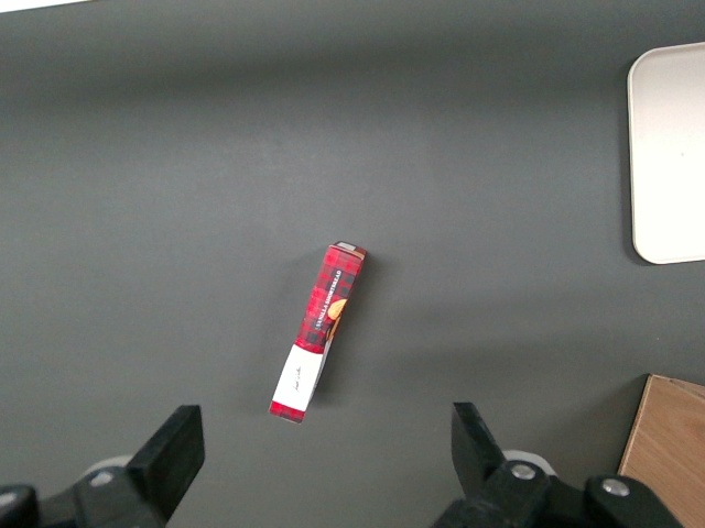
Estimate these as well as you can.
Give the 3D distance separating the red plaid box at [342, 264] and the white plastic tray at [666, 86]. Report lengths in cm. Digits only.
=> 45.6
